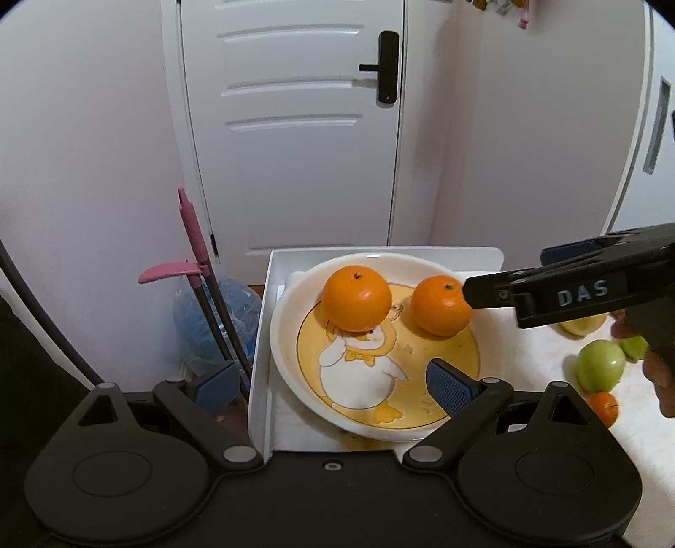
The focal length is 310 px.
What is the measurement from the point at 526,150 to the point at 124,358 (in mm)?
1152

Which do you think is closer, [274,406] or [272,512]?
[272,512]

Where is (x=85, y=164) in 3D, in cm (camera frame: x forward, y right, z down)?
(49.8, -55.9, -28.8)

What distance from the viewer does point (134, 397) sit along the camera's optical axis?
0.273 ft

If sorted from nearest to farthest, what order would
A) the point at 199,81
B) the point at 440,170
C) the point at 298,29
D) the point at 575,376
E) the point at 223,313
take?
the point at 575,376, the point at 223,313, the point at 298,29, the point at 199,81, the point at 440,170

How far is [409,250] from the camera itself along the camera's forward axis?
33.2 cm

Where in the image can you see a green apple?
(600, 365)

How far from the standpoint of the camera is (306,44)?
2.656 feet

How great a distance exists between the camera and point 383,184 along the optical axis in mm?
1189

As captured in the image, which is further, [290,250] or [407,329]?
[290,250]

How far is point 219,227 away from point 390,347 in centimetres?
117.3

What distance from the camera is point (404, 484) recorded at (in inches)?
2.04

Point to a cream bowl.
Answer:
(287, 367)

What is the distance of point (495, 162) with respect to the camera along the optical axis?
761mm

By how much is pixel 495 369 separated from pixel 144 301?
3.007 ft

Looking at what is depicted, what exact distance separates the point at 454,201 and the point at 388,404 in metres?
1.033

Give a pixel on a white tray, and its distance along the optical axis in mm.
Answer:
(262, 337), 237 mm

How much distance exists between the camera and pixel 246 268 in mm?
1422

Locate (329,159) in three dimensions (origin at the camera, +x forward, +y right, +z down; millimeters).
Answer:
(1108, -15, -498)

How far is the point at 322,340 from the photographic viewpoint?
0.900 feet

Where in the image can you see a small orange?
[605, 407]
